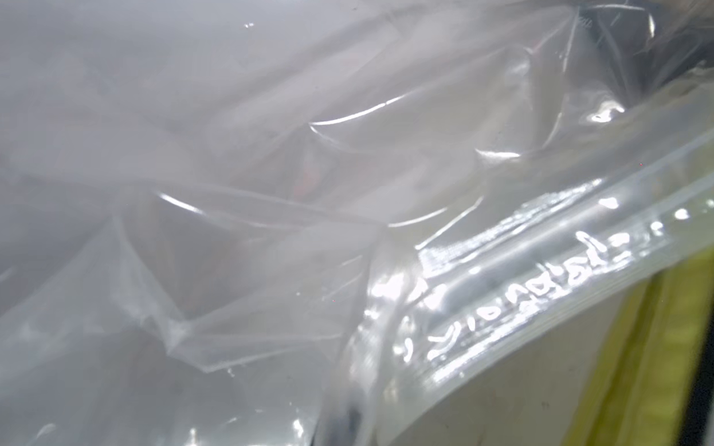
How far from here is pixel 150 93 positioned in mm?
156

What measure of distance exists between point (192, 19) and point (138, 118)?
48 millimetres

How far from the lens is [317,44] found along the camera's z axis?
173 millimetres

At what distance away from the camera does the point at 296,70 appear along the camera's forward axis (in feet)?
0.55

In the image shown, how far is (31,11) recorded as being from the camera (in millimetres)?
152

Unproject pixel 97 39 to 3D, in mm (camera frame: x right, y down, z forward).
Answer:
(-110, -73, 155)

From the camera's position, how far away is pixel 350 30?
0.18 metres

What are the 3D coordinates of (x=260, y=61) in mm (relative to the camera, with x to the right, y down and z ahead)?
(-43, -67, 166)

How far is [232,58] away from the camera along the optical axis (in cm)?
16.4

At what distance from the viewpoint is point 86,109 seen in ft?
0.49

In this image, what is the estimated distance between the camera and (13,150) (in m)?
0.14

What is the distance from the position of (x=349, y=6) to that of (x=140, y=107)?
10.3cm

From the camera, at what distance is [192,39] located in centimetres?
16.2

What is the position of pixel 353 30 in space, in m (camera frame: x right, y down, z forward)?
(-0.002, -0.084, 0.177)
